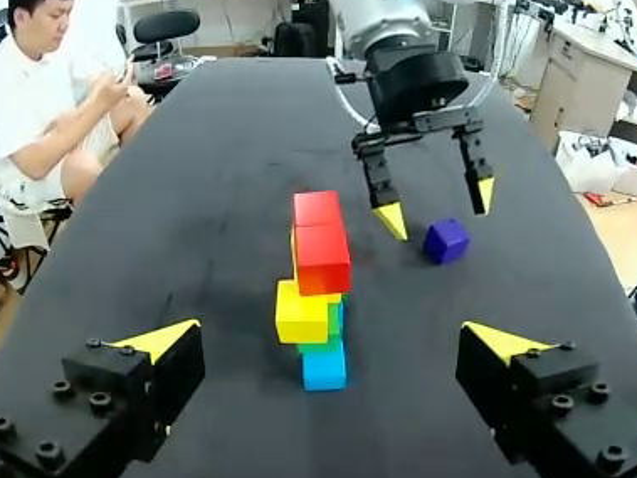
Query: With y measured upward from the image's bottom edge, is the y of the blue cube at (325, 366) less than the y of the purple cube at (449, 239)?
Result: yes
Query: If a pointer landed on the purple cube at (449, 239) when it was meant for the yellow cube at (300, 315), which direction would correct it, left or right?
Result: left
Query: Slicing the image top to bottom at a point between the purple cube at (449, 239) and the yellow cube at (300, 315), would the yellow cube at (300, 315) be in the left or right half?
Result: left
Query: Towing the yellow cube at (300, 315) and the purple cube at (449, 239) away from the lens together, is the purple cube at (449, 239) the trailing one?
Result: no
Query: A robot reported the red cube at (321, 249) as the less distant object compared with the purple cube at (449, 239). Was that report accurate?
Result: yes
